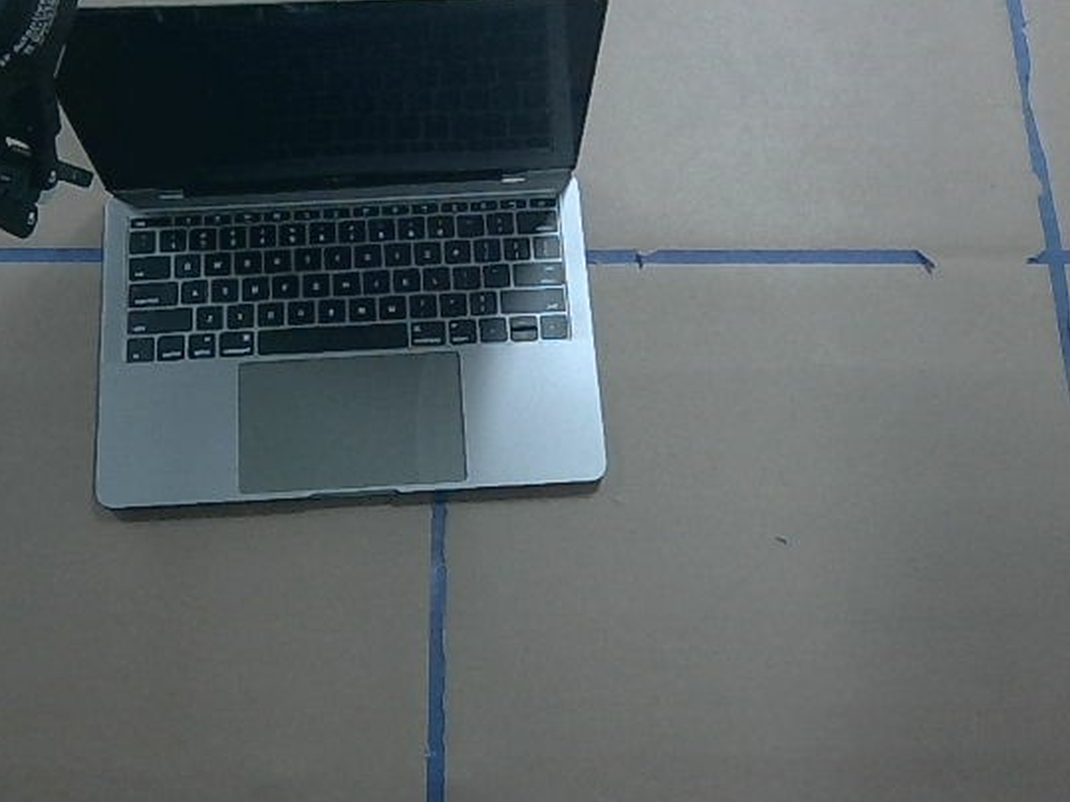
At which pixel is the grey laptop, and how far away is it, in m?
(336, 243), 0.893 m
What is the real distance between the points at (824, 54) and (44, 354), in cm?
55.8
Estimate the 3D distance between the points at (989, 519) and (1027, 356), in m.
0.11
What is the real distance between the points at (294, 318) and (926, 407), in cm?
39.7
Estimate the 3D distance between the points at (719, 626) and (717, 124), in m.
0.34
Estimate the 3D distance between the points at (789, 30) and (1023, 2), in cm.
16.7
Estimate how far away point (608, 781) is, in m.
0.78
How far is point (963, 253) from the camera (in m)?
0.90
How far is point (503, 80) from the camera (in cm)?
93.1
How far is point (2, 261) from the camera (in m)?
0.90
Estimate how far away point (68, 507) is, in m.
0.83
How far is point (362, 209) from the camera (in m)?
0.90
